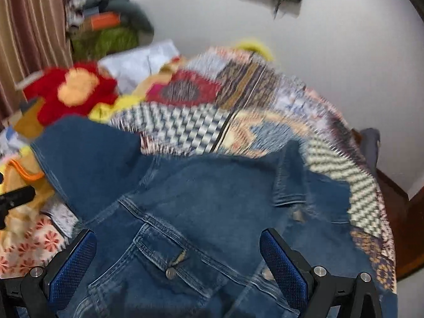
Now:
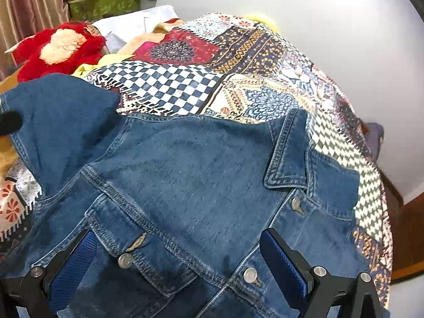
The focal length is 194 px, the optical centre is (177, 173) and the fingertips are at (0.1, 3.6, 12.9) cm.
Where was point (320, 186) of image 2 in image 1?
[316, 199]
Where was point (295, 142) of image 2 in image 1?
[293, 167]
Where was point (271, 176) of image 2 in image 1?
[276, 196]
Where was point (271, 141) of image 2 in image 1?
[274, 169]
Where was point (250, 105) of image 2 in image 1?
[254, 139]
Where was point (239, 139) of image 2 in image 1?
[248, 169]
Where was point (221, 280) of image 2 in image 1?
[247, 280]
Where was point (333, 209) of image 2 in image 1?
[329, 216]
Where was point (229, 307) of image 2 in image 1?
[255, 301]
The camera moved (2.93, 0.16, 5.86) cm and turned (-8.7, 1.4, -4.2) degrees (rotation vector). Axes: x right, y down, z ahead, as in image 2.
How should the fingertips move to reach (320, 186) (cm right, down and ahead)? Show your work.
Same point in image 1: (316, 199)
Lens distortion: too large to triangulate
Depth ≈ 20.5 cm
Right of the camera ≈ 18.9 cm
Down from the camera ≈ 1.7 cm
From the fingertips = (right, down, depth) − fingertips = (18.9, 1.7, 20.5) − (0.1, 3.6, 12.9) = (18.8, -1.9, 7.6) cm
Between the fingers? no
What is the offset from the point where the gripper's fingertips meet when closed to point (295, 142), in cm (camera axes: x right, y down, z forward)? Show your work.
Same point in image 1: (293, 167)
Lens distortion: too large to triangulate
Depth ≈ 19.8 cm
Right of the camera ≈ 14.1 cm
Down from the camera ≈ -3.7 cm
From the fingertips = (right, down, depth) − fingertips = (14.1, -3.7, 19.8) − (0.1, 3.6, 12.9) = (14.0, -7.3, 6.9) cm
Between the fingers? no
